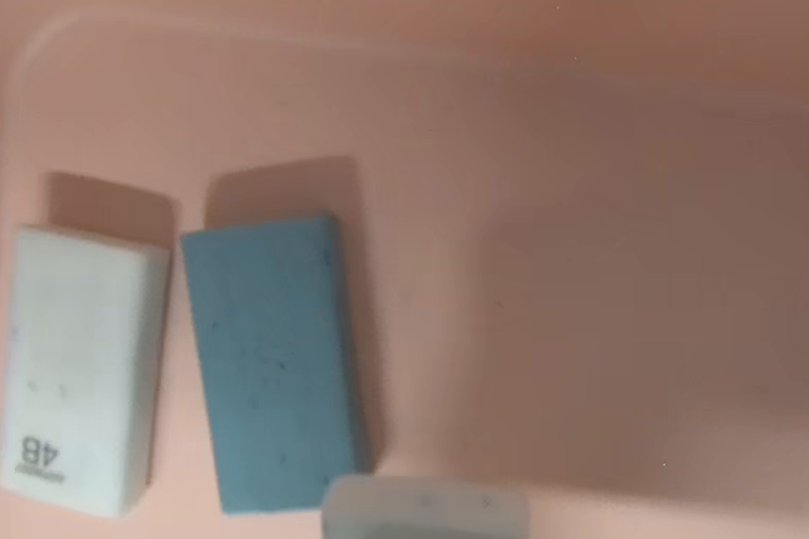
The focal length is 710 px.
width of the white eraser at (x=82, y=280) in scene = 2.6 cm
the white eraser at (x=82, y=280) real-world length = 4.6 cm
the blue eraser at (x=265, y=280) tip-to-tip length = 4.5 cm
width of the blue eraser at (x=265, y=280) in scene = 2.6 cm
